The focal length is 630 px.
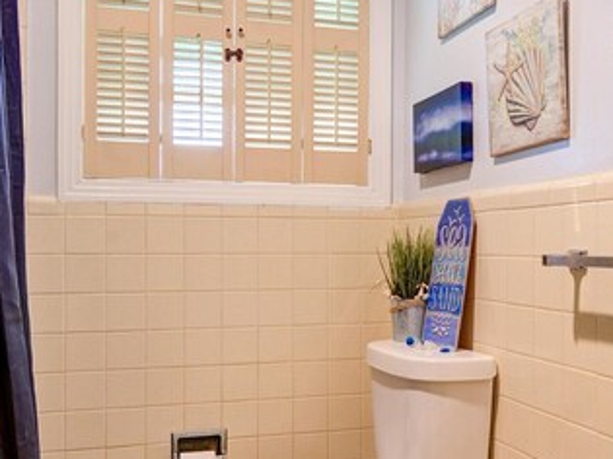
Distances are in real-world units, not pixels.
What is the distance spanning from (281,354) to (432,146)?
2.59ft

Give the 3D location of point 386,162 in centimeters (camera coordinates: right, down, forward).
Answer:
(27, -22, 213)

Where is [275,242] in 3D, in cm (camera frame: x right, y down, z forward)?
(-10, 4, 200)

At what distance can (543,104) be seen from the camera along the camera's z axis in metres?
1.37

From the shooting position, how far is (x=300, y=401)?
199cm

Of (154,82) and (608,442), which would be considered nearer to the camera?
(608,442)

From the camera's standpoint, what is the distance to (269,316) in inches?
78.2

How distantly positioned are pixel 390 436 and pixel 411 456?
0.09 m

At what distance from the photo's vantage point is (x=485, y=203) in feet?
5.16

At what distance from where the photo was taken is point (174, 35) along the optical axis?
197 centimetres

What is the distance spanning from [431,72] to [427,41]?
11 cm

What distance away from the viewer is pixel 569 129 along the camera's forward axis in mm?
1299

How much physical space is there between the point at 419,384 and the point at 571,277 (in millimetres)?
447

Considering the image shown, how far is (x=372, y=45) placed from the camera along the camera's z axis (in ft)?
7.00

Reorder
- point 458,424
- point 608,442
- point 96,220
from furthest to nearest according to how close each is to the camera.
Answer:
point 96,220 > point 458,424 > point 608,442

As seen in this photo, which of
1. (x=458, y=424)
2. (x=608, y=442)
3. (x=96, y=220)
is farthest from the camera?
(x=96, y=220)

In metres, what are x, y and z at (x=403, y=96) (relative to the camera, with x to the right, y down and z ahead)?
(0.33, -0.44, 2.13)

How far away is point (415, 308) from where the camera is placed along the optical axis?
1.69 metres

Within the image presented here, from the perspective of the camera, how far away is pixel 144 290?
6.23ft

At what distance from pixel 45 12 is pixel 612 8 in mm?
1495

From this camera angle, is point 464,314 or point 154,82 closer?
point 464,314

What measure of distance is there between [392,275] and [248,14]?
93 cm
